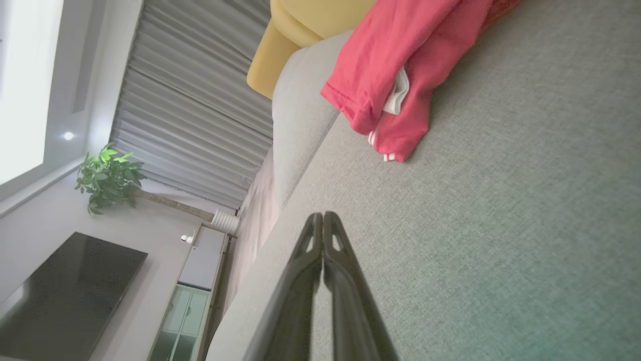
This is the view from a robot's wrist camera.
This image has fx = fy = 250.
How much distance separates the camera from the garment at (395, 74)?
0.19 metres.

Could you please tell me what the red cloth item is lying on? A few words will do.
On the grey fabric surface

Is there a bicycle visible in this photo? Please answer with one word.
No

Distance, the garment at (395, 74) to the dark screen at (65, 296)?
2.91 metres.

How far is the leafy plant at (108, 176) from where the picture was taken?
2.79 metres.

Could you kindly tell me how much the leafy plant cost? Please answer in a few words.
Sorry, the photo can't tell

